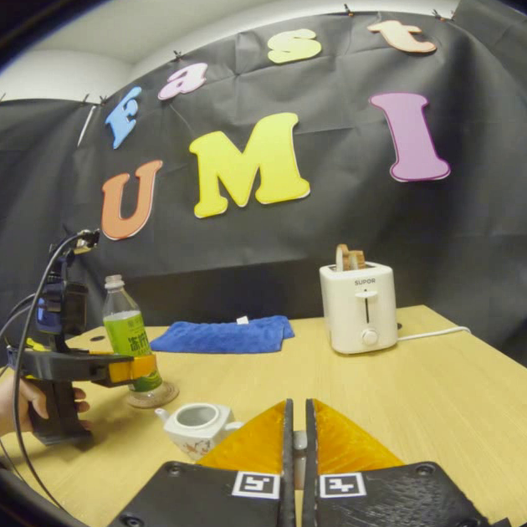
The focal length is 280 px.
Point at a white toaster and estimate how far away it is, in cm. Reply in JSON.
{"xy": [358, 290], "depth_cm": 45.6}
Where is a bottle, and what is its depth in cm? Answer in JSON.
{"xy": [154, 392], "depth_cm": 34.4}
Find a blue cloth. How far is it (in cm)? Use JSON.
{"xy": [210, 338], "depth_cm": 62.4}
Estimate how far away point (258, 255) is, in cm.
74.2
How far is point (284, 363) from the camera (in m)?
0.484
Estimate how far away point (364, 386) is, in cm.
36.5
